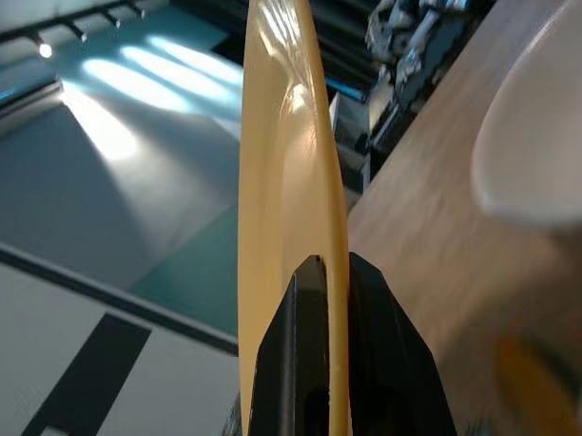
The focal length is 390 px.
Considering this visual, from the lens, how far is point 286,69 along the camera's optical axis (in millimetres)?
156

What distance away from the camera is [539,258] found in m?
0.23

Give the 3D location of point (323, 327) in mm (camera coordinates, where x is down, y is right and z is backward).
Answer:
(20, 6, -72)

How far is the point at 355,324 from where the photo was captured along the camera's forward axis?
0.07 meters

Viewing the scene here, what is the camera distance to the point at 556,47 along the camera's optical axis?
252mm

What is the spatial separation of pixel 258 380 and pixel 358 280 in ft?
0.09

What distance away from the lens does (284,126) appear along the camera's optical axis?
6.73 inches

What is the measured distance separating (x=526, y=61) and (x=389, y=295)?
0.871ft

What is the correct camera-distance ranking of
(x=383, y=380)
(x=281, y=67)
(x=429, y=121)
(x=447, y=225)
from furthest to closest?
1. (x=429, y=121)
2. (x=447, y=225)
3. (x=281, y=67)
4. (x=383, y=380)

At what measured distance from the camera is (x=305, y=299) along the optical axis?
77 mm

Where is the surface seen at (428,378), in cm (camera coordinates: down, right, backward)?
(2.7, 2.3, -6.6)

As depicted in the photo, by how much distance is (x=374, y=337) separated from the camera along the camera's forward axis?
6.9cm

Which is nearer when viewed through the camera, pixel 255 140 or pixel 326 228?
pixel 326 228

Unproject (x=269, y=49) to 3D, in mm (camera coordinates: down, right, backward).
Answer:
(-72, -9, -164)

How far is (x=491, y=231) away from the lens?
278 millimetres

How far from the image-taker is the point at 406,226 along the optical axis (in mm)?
437

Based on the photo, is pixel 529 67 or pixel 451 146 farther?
pixel 451 146

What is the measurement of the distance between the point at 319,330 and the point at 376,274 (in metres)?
0.02

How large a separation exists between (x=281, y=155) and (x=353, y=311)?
0.377ft

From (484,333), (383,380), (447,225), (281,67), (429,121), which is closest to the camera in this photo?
(383,380)

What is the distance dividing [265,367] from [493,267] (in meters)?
0.24

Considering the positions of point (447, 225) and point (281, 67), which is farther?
point (447, 225)

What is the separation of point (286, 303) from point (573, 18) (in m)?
0.29
